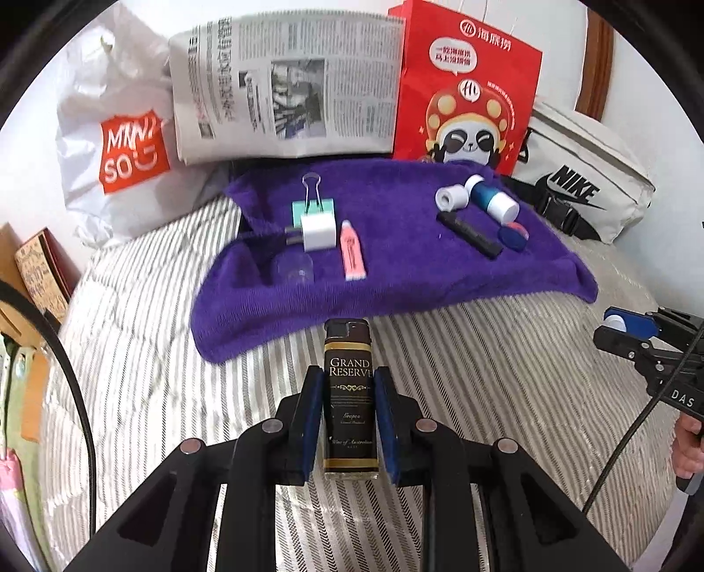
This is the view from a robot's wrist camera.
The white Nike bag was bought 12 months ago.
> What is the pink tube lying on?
The pink tube is lying on the purple towel.
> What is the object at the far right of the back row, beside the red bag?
It is a white Nike bag with a black strap.
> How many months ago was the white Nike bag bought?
The white Nike bag was bought 12 months ago.
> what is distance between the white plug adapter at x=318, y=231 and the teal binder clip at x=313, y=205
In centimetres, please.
5.0
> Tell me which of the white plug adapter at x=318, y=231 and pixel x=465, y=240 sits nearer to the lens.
white plug adapter at x=318, y=231
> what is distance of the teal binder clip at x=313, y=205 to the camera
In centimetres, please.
25.3
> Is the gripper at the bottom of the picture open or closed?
The gripper is partly open, with a gap between its two jaws.
